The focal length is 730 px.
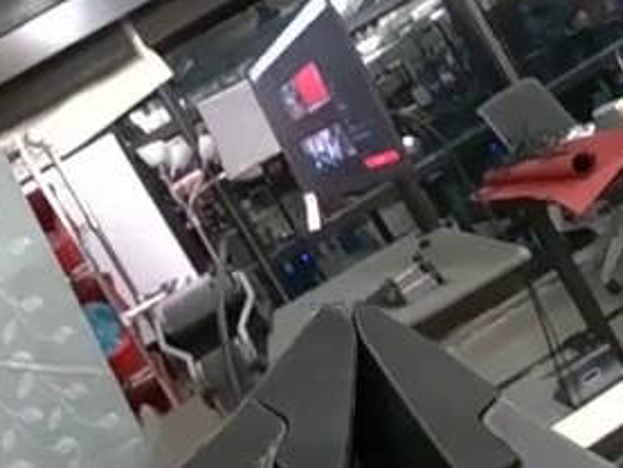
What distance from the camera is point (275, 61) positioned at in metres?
1.40

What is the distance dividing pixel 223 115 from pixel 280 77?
6.190 ft

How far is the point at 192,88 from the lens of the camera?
3.54 meters

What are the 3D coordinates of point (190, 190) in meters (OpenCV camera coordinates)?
(-0.562, -0.204, 3.357)

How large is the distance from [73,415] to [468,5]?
2.66m

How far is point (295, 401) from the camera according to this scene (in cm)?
7.3

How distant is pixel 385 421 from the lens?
83mm

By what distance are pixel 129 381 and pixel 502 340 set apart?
1.87 meters

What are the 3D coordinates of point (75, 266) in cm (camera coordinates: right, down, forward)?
(-75.2, 10.3, 230.6)

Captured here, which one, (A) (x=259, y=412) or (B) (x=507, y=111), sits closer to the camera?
(A) (x=259, y=412)

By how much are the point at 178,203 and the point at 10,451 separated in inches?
56.75

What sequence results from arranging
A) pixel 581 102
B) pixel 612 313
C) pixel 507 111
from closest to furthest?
pixel 612 313 → pixel 507 111 → pixel 581 102

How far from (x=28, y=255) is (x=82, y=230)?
32.8 centimetres

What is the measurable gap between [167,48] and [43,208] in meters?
1.45

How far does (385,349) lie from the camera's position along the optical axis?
0.288 feet

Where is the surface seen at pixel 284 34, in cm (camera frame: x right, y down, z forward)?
(-4.9, -35.8, 130.1)

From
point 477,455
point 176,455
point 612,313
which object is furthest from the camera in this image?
point 612,313

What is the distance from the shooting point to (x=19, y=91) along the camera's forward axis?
3.38 meters

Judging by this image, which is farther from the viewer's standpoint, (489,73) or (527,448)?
(489,73)

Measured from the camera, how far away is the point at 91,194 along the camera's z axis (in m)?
2.83

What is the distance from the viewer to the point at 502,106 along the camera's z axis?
344.2 centimetres

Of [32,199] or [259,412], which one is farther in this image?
[32,199]

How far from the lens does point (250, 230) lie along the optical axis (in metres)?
3.46
